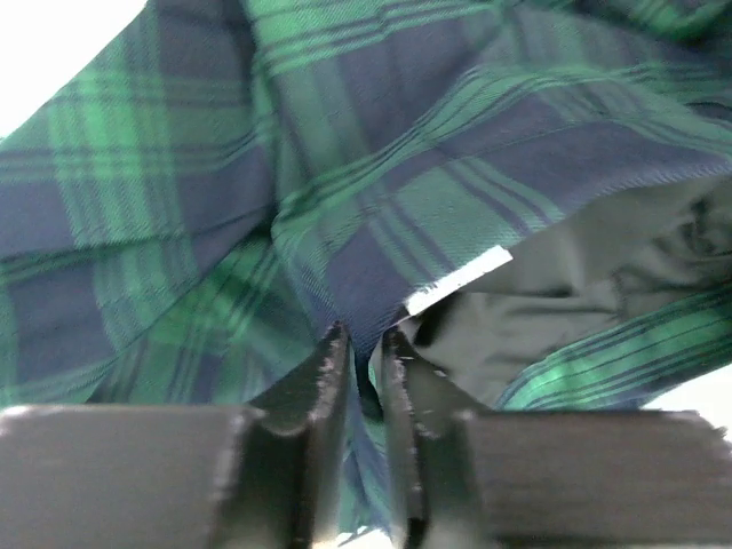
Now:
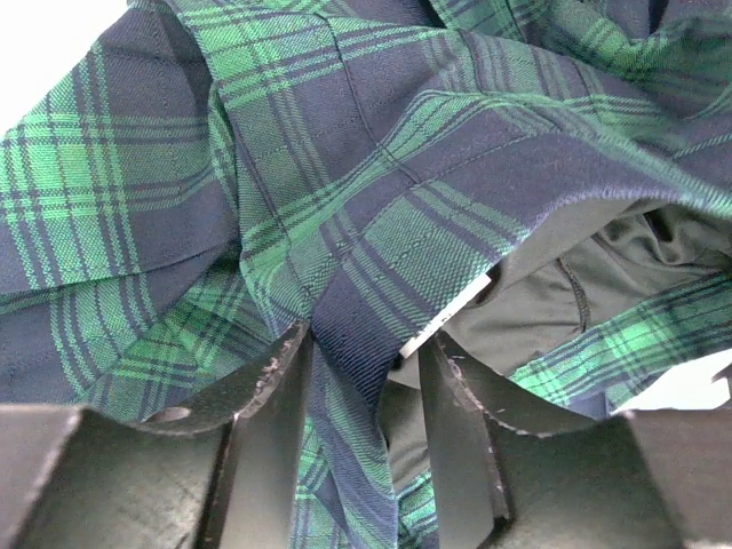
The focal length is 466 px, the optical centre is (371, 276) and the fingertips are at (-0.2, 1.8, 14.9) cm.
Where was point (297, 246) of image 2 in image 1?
[329, 211]
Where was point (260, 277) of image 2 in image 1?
[291, 236]
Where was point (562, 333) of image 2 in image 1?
[597, 320]
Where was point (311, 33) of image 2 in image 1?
[355, 3]
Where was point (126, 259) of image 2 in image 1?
[169, 219]
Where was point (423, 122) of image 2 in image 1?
[465, 104]
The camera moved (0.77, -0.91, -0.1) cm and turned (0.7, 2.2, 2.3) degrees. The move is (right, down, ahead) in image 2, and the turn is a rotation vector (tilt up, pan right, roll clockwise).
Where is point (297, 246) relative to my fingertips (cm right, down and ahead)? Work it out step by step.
Same point in image 1: (329, 211)
Lens distortion: small
Without the rotation = (329, 211) rotated by (-0.7, -2.2, -2.3) degrees = (309, 219)
Shift in y = 219 - 246 = -27 px
Pixels from centre = 219 - 276 = -57 px
Depth = (focal length * move down - pixels from centre * move ahead) / shift = (466 * (-0.91) - (-57) * (-0.1)) / (-27) = (-424.06 - 5.7) / (-27) = -429.76 / (-27) = 15.9 cm
Right of the camera = (x - centre x) * depth / focal length = (297 - 371) * 15.9 / 466 = -2.5 cm
Down from the camera = (y - centre y) * depth / focal length = (246 - 276) * 15.9 / 466 = -1.0 cm
From the fingertips = (right, down, depth) - fingertips = (-2.5, -1.0, 15.9) - (-0.2, 1.8, 14.9) = (-2.3, -2.8, 1.0) cm
Between the fingers? no
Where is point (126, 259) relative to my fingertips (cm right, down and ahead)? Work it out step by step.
Same point in image 1: (169, 219)
Lens distortion: small
Without the rotation = (169, 219) rotated by (-0.7, -2.2, -2.3) degrees = (146, 232)
Shift in y = 232 - 259 = -27 px
Pixels from centre = 232 - 276 = -44 px
Depth = (focal length * move down - pixels from centre * move ahead) / shift = (466 * (-0.91) - (-44) * (-0.1)) / (-27) = (-424.06 - 4.4) / (-27) = -428.46 / (-27) = 15.9 cm
Right of the camera = (x - centre x) * depth / focal length = (126 - 371) * 15.9 / 466 = -8.4 cm
Down from the camera = (y - centre y) * depth / focal length = (259 - 276) * 15.9 / 466 = -0.6 cm
From the fingertips = (right, down, depth) - fingertips = (-8.4, -0.6, 15.9) - (-0.2, 1.8, 14.9) = (-8.2, -2.4, 1.0) cm
Between the fingers? no
